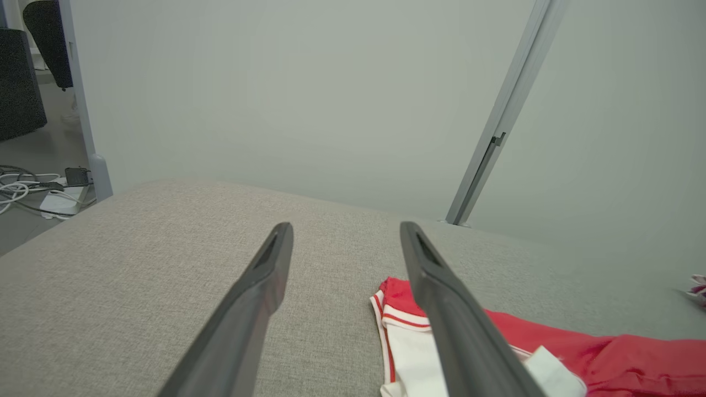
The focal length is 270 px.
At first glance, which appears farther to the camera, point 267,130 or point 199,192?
point 267,130

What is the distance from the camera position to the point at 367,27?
1.677ft

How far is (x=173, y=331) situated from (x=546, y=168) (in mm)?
785

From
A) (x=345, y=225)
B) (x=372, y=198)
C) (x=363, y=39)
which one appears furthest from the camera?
(x=372, y=198)

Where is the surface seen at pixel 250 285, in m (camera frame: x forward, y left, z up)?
(0.074, 0.027, -0.025)

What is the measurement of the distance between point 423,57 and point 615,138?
1.678ft

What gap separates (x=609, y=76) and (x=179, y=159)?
38.36 inches

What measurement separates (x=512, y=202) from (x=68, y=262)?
831 millimetres

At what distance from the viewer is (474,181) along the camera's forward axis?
686mm

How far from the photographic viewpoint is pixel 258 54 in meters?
0.530

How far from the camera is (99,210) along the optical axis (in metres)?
0.330

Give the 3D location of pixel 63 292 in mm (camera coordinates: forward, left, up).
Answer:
(210, 233, -82)

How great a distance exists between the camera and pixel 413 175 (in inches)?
26.42

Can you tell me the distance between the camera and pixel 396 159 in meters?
0.650

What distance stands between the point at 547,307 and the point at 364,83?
1.590ft

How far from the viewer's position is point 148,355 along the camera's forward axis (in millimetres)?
179

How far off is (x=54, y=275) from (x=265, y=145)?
0.441 m

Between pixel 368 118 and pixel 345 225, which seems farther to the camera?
pixel 368 118

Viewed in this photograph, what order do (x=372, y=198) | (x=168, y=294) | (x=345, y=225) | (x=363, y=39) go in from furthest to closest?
(x=372, y=198)
(x=363, y=39)
(x=345, y=225)
(x=168, y=294)

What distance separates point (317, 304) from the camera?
24.2 cm

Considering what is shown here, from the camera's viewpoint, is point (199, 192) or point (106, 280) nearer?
point (106, 280)

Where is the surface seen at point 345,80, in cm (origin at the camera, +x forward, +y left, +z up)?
(56.1, 1.1, 23.2)

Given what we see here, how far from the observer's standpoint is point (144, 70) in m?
0.531
